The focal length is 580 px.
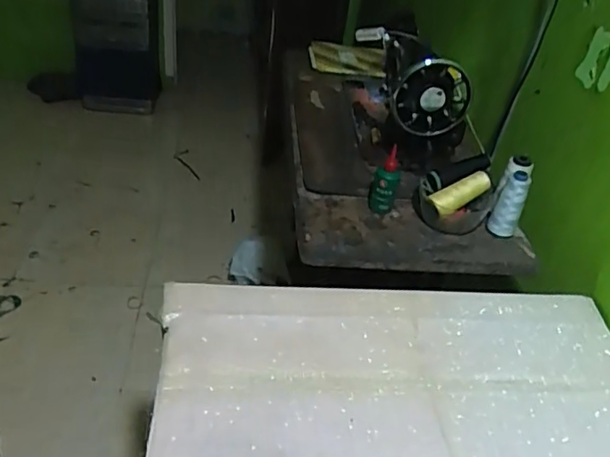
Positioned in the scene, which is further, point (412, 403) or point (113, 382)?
point (113, 382)

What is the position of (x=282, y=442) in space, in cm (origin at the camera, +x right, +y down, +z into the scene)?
(-2.4, 22.7, 61.0)

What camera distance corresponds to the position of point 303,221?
3.016 feet

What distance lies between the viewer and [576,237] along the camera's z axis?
2.889 ft

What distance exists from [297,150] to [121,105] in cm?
167.0

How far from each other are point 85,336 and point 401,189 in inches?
43.07

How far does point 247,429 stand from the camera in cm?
61.7

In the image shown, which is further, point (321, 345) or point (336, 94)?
point (336, 94)

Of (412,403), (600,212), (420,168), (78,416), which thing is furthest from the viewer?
(78,416)

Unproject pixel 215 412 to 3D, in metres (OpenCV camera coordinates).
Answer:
(-0.097, 0.200, 0.624)

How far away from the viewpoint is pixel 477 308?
2.595 ft

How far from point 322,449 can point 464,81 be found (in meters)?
0.597

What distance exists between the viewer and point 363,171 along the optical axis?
104.6 centimetres

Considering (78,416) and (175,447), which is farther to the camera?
(78,416)

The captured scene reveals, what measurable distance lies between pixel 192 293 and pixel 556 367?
47.5 centimetres

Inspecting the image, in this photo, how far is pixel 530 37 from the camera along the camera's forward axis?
3.173 ft

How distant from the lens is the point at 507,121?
105.3 centimetres

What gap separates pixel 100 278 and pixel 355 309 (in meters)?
1.223

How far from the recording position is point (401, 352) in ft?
2.368

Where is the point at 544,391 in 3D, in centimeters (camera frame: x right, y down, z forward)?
(29.0, 19.8, 69.9)

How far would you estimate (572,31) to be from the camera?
2.887 ft

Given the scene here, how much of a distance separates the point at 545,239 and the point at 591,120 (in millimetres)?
202

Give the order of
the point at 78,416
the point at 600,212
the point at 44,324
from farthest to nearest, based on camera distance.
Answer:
the point at 44,324
the point at 78,416
the point at 600,212
